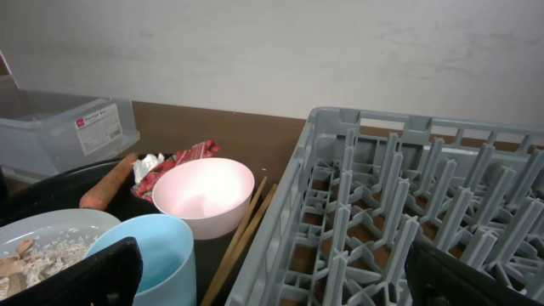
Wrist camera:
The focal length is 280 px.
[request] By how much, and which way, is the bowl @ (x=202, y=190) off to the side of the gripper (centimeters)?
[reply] Approximately 9cm to the left.
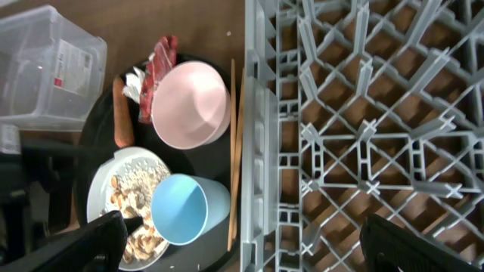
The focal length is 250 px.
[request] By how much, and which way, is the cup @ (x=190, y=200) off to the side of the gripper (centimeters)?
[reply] Approximately 7cm to the left.
